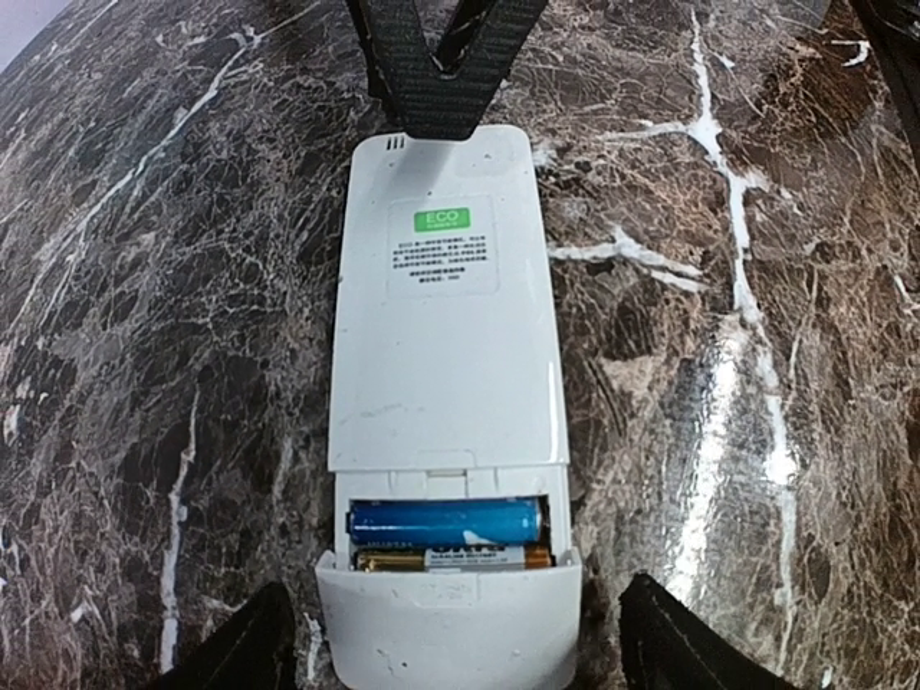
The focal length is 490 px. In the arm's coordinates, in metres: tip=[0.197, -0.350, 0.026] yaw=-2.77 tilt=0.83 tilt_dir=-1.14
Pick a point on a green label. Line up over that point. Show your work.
Green label: at (449, 219)
Where the gripper would land: (459, 607)
Gap right in the image ≈ -0.001 m
Gap up in the image ≈ 0.095 m
Image right, in the arm's axes = (cos(yaw), sin(yaw)) = (cos(-2.77), sin(-2.77)) = (-0.932, -0.363)
Image up, in the arm's axes = (-sin(yaw), cos(yaw)) = (0.363, -0.932)
Move = gap right × image right + gap up × image up = -0.001 × (-0.932, -0.363) + 0.095 × (0.363, -0.932) = (0.035, -0.088) m
Target = tip + move = (0.197, -0.350) + (0.035, -0.088) = (0.232, -0.438) m
Length of the move = √(0.035² + (-0.088)²) = 0.095 m
Lined up before moving (within 0.02 m)? 0.095 ≥ 0.02, so no
